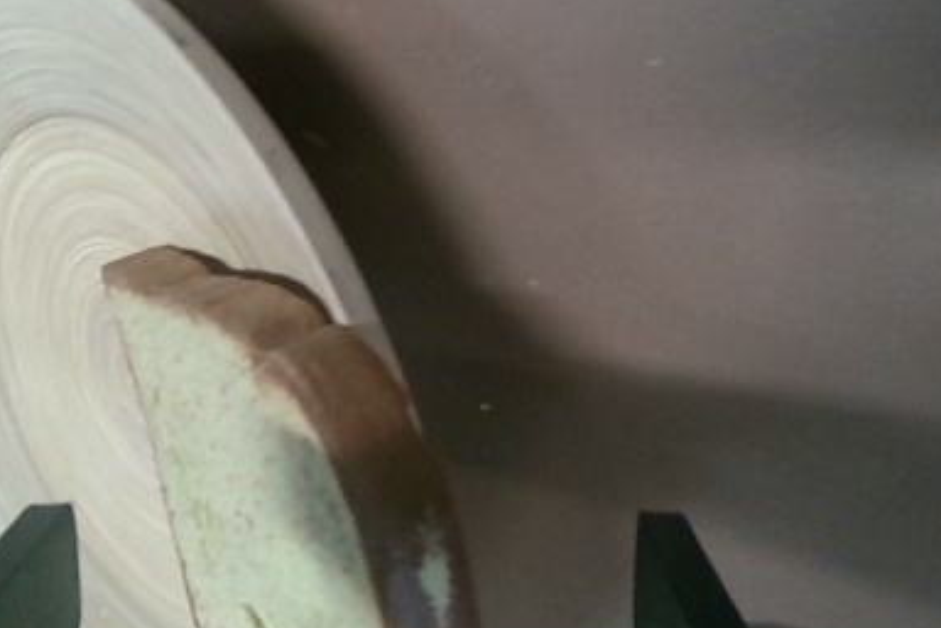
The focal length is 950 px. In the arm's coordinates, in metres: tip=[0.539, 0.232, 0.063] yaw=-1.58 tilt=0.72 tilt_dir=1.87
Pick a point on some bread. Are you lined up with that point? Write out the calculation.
Bread: pixel (314, 531)
Spot straight below the gripper: (365, 535)
Offset right in the picture ≈ -0.015 m
Offset up in the picture ≈ -0.008 m
Picture right, in the arm's axes = (cos(yaw), sin(yaw)) = (cos(-1.58), sin(-1.58)) = (-0.009, -1.000)
Picture up, in the arm's axes = (-sin(yaw), cos(yaw)) = (1.000, -0.009)
Move = offset right × picture right + offset up × picture up = -0.015 × (-0.009, -1.000) + (-0.008) × (1.000, -0.009) = (-0.008, 0.015) m
New position = tip + move = (0.539, 0.232) + (-0.008, 0.015) = (0.531, 0.247) m
Length of the move = √((-0.008)² + 0.015²) = 0.017 m
Lined up (within 0.02 m)? 0.017 < 0.02, so yes
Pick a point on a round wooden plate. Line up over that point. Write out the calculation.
Round wooden plate: pixel (42, 126)
Spot straight below the gripper: (365, 535)
Offset right in the picture ≈ -0.186 m
Offset up in the picture ≈ 0.034 m
Picture right, in the arm's axes = (cos(yaw), sin(yaw)) = (cos(-1.58), sin(-1.58)) = (-0.009, -1.000)
Picture up, in the arm's axes = (-sin(yaw), cos(yaw)) = (1.000, -0.009)
Move = offset right × picture right + offset up × picture up = -0.186 × (-0.009, -1.000) + 0.034 × (1.000, -0.009) = (0.036, 0.186) m
New position = tip + move = (0.539, 0.232) + (0.036, 0.186) = (0.575, 0.418) m
Length of the move = √(0.036² + 0.186²) = 0.189 m
Lined up before moving (within 0.02 m)? 0.189 ≥ 0.02, so no
